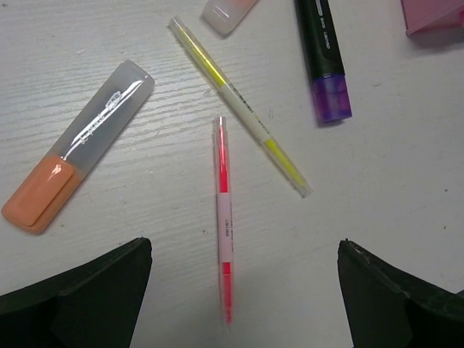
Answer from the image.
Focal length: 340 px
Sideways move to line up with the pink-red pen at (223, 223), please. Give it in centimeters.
1.7 cm to the left
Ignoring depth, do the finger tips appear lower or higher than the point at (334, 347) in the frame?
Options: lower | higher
higher
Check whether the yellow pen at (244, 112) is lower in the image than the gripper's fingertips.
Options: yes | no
no
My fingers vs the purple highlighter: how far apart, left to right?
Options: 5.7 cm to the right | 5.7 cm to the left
5.7 cm to the right
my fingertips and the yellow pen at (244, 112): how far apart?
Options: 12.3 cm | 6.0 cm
12.3 cm
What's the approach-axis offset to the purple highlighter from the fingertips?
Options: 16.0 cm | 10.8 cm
16.0 cm
